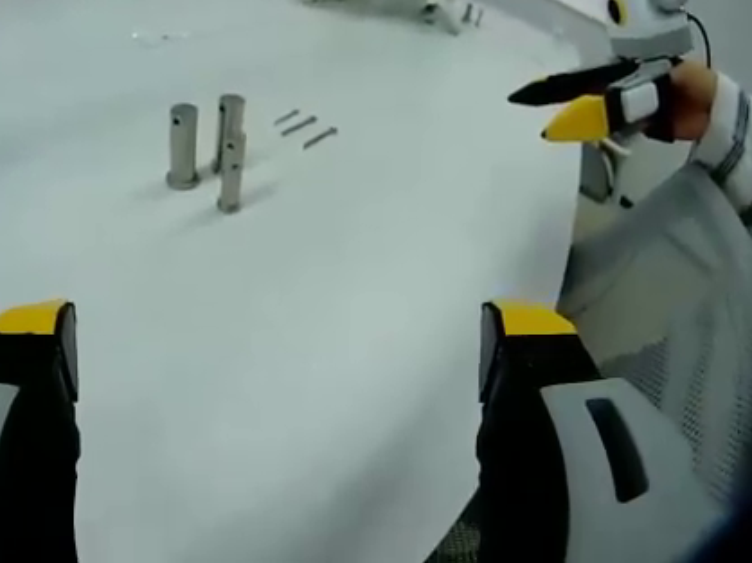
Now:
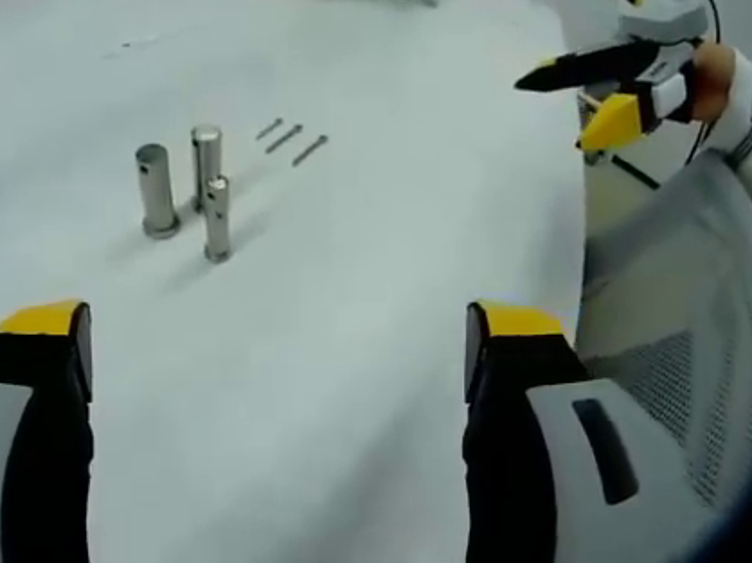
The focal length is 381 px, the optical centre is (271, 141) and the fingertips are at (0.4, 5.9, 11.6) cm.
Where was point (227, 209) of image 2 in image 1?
[241, 165]
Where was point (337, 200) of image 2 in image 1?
[341, 179]
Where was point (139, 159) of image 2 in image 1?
[173, 113]
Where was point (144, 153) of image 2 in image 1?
[177, 109]
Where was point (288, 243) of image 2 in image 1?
[293, 207]
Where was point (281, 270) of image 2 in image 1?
[284, 227]
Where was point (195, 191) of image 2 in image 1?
[215, 155]
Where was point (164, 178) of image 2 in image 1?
[191, 136]
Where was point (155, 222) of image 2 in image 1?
[178, 174]
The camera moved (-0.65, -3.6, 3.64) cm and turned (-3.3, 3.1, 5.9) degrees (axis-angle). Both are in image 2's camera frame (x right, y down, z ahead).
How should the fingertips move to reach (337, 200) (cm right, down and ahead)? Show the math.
Same point in image 1: (341, 179)
Lens distortion: small
Without the rotation = (341, 179) rotated by (3.3, -3.1, -5.9) degrees = (322, 150)
Disparity in y = 150 - 200 = -50 px
Pixels from centre = 150 - 141 = 9 px
Depth = (focal length * move down - pixels from centre * move ahead) / disparity = (381 * (-3.6) - 9 * 3.64) / (-50) = (-1371.6 - 32.76) / (-50) = -1404.36 / (-50) = 28.1 cm
Right of the camera = (x - centre x) * depth / focal length = (337 - 271) * 28.1 / 381 = 4.9 cm
Down from the camera = (y - centre y) * depth / focal length = (200 - 141) * 28.1 / 381 = 4.4 cm
Offset = (right, down, depth) - fingertips = (4.9, 4.4, 28.1) - (0.4, 5.9, 11.6) = (4.5, -1.5, 16.5) cm
Would the fingertips close on that exact spot? no
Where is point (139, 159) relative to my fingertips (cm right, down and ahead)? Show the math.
Same point in image 1: (173, 113)
Lens distortion: small
Without the rotation = (173, 113) rotated by (3.3, -3.1, -5.9) degrees = (147, 102)
Disparity in y = 102 - 159 = -57 px
Pixels from centre = 102 - 141 = -39 px
Depth = (focal length * move down - pixels from centre * move ahead) / disparity = (381 * (-3.6) - (-39) * 3.64) / (-57) = (-1371.6 - (-141.96)) / (-57) = -1229.64 / (-57) = 21.6 cm
Right of the camera ≈ -7.8 cm
Down from the camera ≈ 1.0 cm
Offset = (right, down, depth) - fingertips = (-7.8, 1.0, 21.6) - (0.4, 5.9, 11.6) = (-8.2, -4.9, 10.0) cm
Would the fingertips close on that exact spot? no
